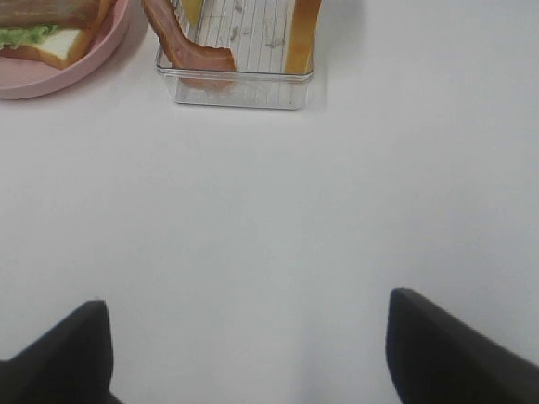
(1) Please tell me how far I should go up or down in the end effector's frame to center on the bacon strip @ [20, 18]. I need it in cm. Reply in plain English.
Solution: Offset is 8.0 centimeters up.
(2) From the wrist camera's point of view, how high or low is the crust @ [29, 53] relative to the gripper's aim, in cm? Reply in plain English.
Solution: Nudge it 4.9 centimeters up.
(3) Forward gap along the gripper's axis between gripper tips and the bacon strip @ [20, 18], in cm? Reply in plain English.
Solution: 37.8 centimeters from the fingertips.
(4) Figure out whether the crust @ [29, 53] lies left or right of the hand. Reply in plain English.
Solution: For the crust @ [29, 53], it's left.
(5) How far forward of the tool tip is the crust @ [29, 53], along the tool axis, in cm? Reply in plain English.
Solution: Looks like 36.6 centimeters.
